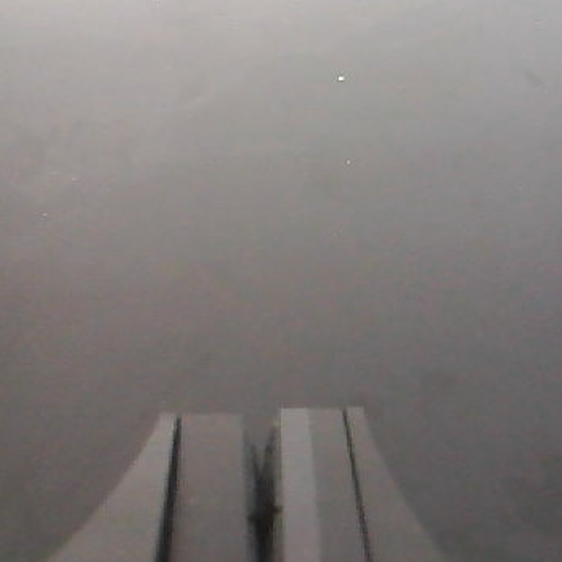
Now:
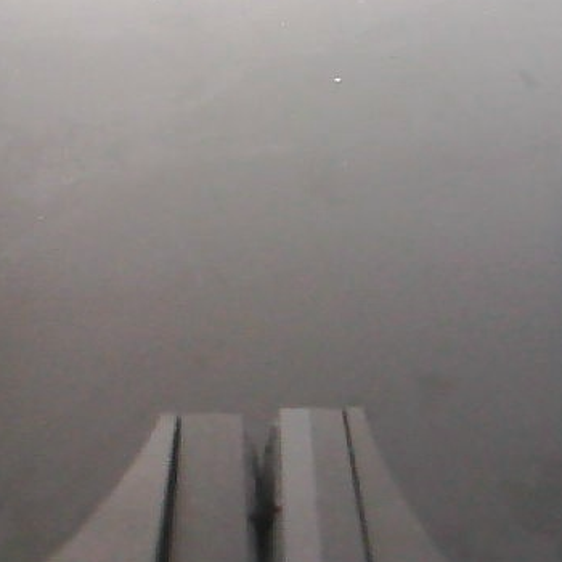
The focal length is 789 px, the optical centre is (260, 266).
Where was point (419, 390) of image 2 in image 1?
[422, 388]
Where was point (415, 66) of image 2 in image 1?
[418, 65]
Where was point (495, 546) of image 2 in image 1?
[498, 543]
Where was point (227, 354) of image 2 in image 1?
[230, 351]
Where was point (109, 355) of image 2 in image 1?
[113, 352]
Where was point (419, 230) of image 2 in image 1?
[422, 228]
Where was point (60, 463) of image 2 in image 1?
[63, 459]
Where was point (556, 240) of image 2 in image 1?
[559, 238]
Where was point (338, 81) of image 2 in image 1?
[341, 79]
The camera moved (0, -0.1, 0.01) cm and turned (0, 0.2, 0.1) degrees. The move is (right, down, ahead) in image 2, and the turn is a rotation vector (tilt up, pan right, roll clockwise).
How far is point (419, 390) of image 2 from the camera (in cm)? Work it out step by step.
Match in image 1: (422, 388)
Lens distortion: small
With the camera's turn undone = (422, 388) rotated by (0, -0.2, -0.1) degrees = (419, 388)
Parallax in y = 388 - 390 = -2 px, too small to triangulate
Depth by eye ~ 30.2 cm
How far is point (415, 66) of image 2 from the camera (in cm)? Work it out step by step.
Match in image 1: (418, 65)
Lens distortion: small
With the camera's turn undone = (418, 65) rotated by (0, -0.2, -0.1) degrees = (415, 65)
Parallax in y = 65 - 66 = -1 px, too small to triangulate
Depth by eye ~ 55.0 cm
